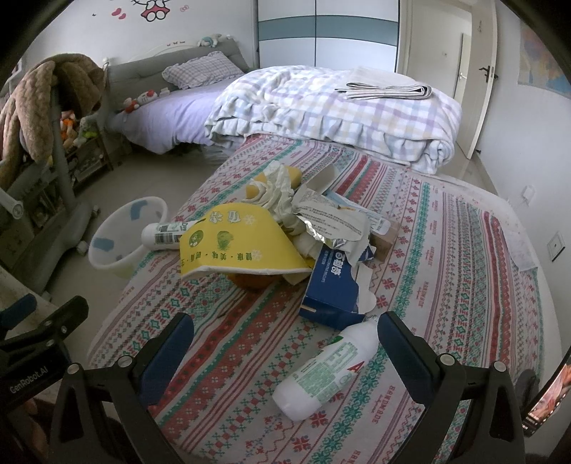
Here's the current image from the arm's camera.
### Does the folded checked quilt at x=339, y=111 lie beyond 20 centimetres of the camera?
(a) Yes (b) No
a

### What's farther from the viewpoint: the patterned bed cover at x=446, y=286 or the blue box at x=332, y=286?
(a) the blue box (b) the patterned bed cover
b

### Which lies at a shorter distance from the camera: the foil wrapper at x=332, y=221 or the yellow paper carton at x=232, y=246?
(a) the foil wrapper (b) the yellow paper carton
b

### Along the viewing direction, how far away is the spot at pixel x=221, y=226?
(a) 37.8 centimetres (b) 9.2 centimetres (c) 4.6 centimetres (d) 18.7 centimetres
d

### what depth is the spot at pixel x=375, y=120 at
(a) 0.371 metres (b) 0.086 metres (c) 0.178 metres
a

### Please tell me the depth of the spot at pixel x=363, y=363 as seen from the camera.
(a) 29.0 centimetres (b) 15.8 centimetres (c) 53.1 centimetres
b

